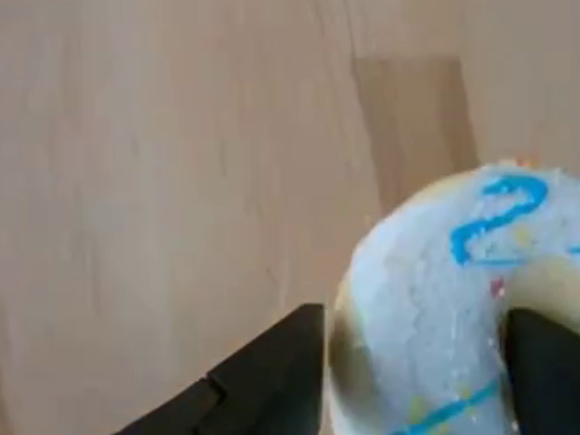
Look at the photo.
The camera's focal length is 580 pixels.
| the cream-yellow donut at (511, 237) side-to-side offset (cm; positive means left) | -1.5 |
